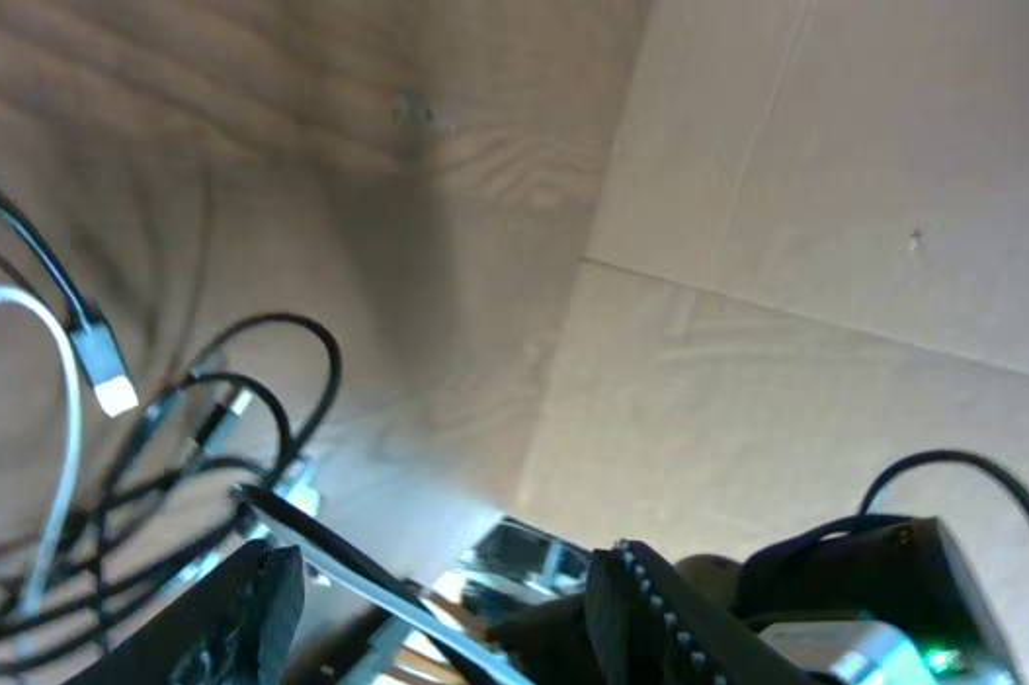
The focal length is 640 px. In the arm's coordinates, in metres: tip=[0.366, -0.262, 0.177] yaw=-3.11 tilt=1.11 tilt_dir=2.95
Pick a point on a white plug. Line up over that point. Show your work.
White plug: at (114, 391)
Going straight down, the gripper lands: left of the picture
Gap right in the picture ≈ 0.062 m
Gap up in the picture ≈ -0.085 m
Picture right, in the arm's axes = (cos(yaw), sin(yaw)) = (cos(-3.11), sin(-3.11)) = (-1.000, -0.032)
Picture up, in the arm's axes = (-sin(yaw), cos(yaw)) = (0.032, -1.000)
Move = gap right * picture right + gap up * picture up = 0.062 * (-1.000, -0.032) + (-0.085) * (0.032, -1.000) = (-0.065, 0.083) m
Target = tip + move = (0.366, -0.262) + (-0.065, 0.083) = (0.301, -0.179) m
Distance to move = sqrt((-0.065)^2 + 0.083^2) = 0.105 m
Lined up to begin with (within 0.02 m)? 0.105 >= 0.02, so no
